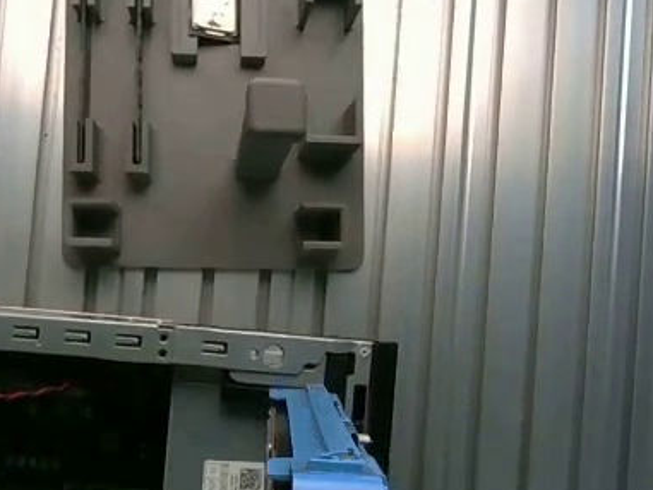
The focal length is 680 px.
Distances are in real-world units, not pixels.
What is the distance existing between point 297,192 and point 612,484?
0.32 metres

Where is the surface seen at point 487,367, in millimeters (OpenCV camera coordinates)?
(117, 90, 498)

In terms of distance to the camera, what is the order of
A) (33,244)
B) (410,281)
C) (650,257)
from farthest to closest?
(650,257), (410,281), (33,244)

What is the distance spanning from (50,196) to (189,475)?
0.25 m

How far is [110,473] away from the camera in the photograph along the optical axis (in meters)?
0.42

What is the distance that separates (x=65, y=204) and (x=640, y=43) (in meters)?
0.44

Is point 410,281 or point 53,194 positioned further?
point 410,281

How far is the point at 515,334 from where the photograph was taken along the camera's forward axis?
1.654 feet

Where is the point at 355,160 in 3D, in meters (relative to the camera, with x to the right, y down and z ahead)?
(0.020, -0.059, 0.490)

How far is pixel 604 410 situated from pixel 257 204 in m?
0.30

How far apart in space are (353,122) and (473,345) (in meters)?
0.18

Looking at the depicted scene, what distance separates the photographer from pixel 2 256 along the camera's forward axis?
45.0cm

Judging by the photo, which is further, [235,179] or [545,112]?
[545,112]

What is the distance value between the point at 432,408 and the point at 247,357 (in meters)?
0.23

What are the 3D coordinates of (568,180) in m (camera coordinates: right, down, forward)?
(0.181, -0.047, 0.526)

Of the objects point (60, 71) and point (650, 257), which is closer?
point (60, 71)

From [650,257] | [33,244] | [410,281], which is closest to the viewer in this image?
[33,244]

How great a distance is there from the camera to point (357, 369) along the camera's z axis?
1.017ft

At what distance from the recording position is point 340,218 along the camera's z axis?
0.45 meters

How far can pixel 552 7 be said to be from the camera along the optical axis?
542 mm

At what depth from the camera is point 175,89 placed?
473mm

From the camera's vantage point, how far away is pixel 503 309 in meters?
0.51

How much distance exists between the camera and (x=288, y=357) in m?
0.30
